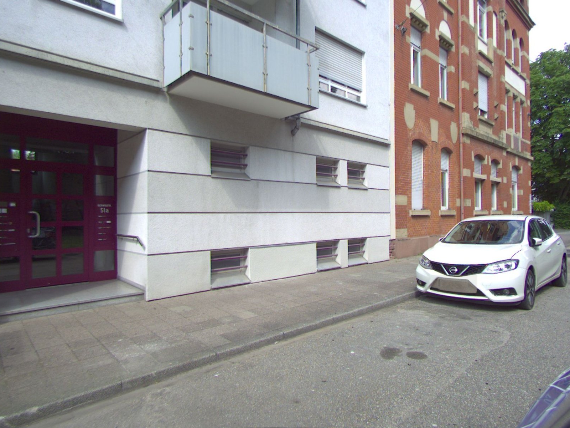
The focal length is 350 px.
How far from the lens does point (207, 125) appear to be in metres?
6.66

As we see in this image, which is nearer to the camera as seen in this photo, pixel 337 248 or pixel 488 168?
pixel 337 248

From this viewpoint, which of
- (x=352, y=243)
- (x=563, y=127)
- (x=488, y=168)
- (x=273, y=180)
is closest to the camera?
(x=273, y=180)

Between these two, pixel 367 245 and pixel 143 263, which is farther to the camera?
pixel 367 245

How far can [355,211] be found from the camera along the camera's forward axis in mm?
9827

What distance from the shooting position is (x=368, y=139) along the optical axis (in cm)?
1028

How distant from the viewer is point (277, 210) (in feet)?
25.8

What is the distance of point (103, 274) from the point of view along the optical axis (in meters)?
6.82

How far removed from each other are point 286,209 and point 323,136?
2162 millimetres

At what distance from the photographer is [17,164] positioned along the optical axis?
5921mm

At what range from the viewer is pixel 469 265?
19.2 ft

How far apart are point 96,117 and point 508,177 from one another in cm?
1913

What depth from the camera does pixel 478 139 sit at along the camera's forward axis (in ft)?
50.7

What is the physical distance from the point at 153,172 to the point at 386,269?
6184 mm

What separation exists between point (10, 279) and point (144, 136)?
3211 mm

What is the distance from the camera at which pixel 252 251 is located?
7361 mm

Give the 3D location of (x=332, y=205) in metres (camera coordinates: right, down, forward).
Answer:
(1.21, -0.20, 9.16)

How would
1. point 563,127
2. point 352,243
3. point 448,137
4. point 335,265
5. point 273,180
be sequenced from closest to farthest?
point 273,180
point 335,265
point 352,243
point 448,137
point 563,127

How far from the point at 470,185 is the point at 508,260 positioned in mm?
10091

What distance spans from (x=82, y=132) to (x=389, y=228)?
28.0ft

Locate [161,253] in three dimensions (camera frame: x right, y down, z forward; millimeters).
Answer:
(-2123, 647, 6029)

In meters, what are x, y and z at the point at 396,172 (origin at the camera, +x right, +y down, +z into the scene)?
(3.53, -1.28, 11.30)

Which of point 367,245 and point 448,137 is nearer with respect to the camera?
point 367,245
